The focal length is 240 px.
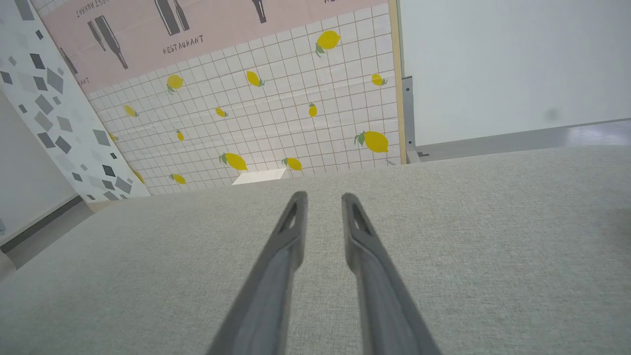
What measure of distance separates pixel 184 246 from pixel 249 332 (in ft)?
1.04

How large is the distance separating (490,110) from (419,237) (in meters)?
0.93

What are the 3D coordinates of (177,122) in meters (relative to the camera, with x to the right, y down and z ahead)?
(-0.578, -0.226, 0.994)

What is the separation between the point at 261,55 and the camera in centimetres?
80.2

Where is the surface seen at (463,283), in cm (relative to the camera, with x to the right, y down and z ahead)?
(11.6, 8.4, 18.8)

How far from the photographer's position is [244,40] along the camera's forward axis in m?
0.79

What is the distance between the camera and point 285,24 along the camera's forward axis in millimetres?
742

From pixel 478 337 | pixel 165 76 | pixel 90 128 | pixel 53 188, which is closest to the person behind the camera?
pixel 478 337

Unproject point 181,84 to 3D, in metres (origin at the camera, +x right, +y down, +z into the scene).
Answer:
(-0.512, -0.348, 0.904)

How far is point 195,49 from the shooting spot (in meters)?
0.83

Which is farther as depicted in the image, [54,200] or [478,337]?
[54,200]

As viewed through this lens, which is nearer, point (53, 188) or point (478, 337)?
point (478, 337)

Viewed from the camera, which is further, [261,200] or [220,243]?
[261,200]

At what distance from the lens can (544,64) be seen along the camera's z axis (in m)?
0.80

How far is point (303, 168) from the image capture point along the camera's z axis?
1.00 meters

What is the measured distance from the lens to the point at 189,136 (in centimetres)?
102.4

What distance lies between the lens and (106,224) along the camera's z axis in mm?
465

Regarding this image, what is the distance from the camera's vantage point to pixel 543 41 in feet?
2.54

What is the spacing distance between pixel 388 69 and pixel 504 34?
17.01 inches

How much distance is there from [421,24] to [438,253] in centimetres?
88.1

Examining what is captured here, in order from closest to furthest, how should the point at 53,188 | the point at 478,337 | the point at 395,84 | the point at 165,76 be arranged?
the point at 478,337, the point at 395,84, the point at 165,76, the point at 53,188

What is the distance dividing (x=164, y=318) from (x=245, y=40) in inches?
31.96

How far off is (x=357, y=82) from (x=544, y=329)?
75.6 centimetres
